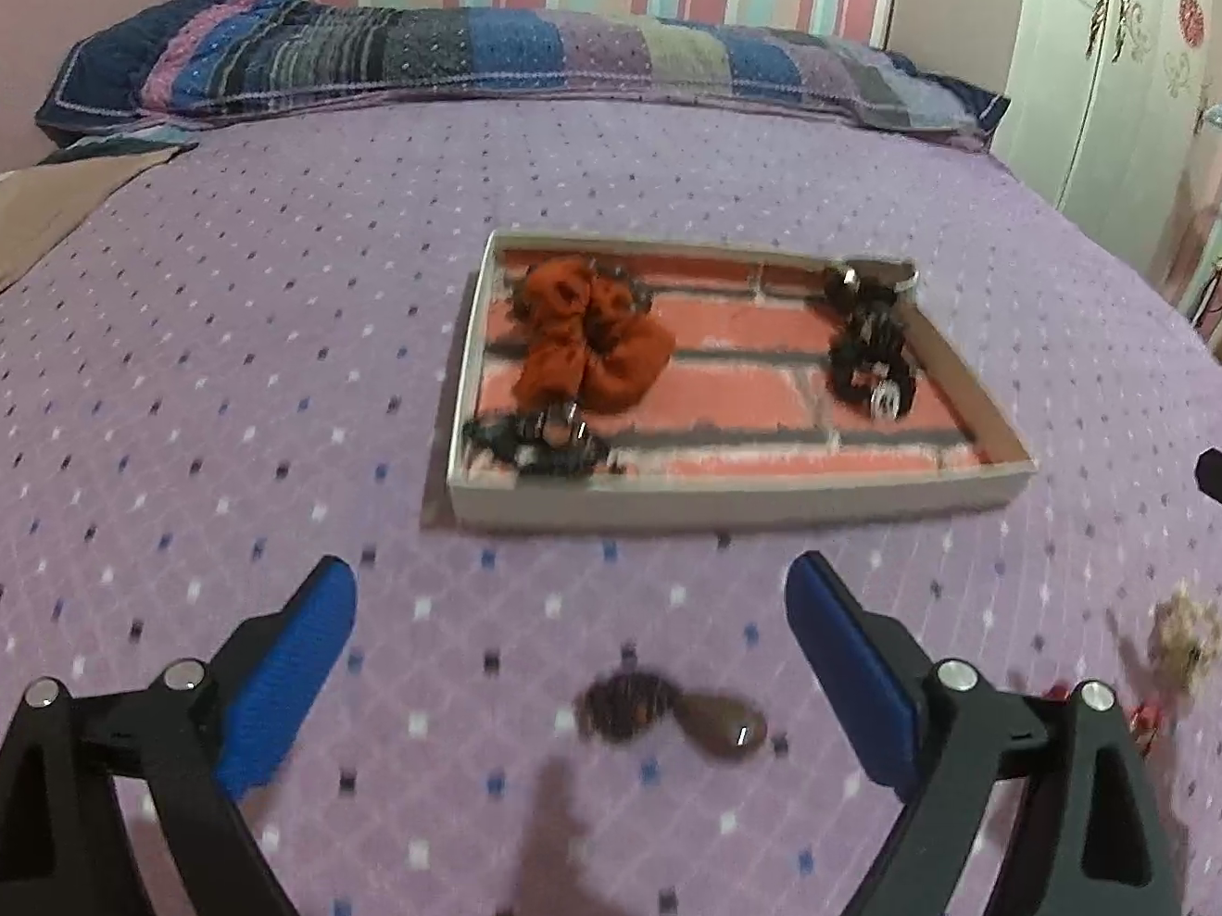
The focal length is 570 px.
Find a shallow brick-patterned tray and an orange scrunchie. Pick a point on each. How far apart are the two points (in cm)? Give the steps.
Shallow brick-patterned tray: at (743, 436), depth ≈ 30.5 cm
Orange scrunchie: at (599, 353), depth ≈ 31.5 cm
Difference across the image ≈ 9.2 cm
Depth difference = 31.5 − 30.5 = 1.0 cm
Total distance = √(difference across the image² + depth difference²) = √(9.2² + 1.0²) = 9.3 cm
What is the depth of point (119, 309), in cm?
36.8
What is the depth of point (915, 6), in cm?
120.3
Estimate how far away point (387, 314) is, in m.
0.379
